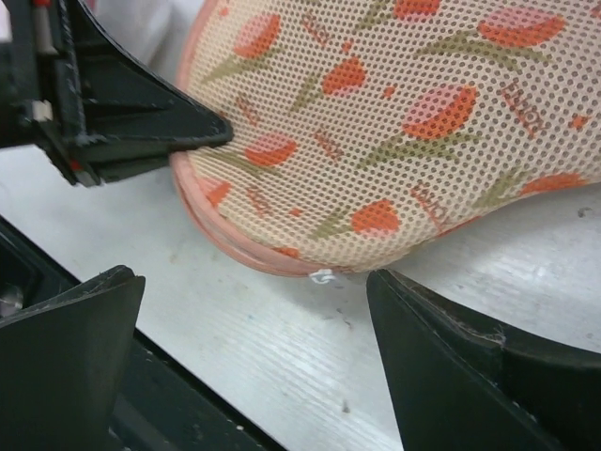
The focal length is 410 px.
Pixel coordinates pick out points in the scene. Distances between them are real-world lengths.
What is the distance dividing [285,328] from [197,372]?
69 mm

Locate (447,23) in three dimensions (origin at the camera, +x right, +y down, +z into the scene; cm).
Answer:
(6.3, -8.7, 18.1)

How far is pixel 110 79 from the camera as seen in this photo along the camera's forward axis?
20.9 cm

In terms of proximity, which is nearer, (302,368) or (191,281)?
(302,368)

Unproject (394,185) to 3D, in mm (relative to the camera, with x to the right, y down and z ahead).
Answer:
(40, -17, 182)

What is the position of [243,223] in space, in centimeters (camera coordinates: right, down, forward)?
(-2.8, -0.1, 19.8)

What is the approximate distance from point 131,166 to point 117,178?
1.5cm

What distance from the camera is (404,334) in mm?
117

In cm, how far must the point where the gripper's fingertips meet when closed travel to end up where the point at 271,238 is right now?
4.4

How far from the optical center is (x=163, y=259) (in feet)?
0.976

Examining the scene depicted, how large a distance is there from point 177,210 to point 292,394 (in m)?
0.158

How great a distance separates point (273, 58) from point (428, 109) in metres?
0.090

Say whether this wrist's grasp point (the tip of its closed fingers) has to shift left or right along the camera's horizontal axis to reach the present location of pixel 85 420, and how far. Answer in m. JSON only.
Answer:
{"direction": "left", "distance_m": 0.038}

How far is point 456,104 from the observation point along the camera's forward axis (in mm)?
174

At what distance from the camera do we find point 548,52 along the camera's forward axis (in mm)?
164

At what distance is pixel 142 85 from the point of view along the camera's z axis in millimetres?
215

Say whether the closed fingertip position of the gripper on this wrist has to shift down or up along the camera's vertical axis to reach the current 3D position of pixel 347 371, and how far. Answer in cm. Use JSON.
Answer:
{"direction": "down", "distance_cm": 6.1}

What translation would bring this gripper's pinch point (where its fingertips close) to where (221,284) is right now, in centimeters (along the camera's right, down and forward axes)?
(-3.6, 2.2, 12.3)

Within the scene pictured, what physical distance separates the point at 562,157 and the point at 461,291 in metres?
0.078

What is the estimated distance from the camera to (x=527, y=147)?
16.7 cm

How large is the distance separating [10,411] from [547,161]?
187mm

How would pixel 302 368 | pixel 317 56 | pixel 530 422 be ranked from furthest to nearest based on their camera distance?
1. pixel 302 368
2. pixel 317 56
3. pixel 530 422

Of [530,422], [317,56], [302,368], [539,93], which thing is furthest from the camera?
[302,368]

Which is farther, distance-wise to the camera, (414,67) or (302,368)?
(302,368)

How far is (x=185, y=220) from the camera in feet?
0.981

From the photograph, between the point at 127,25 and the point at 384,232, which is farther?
the point at 127,25

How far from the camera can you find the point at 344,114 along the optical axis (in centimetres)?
19.8
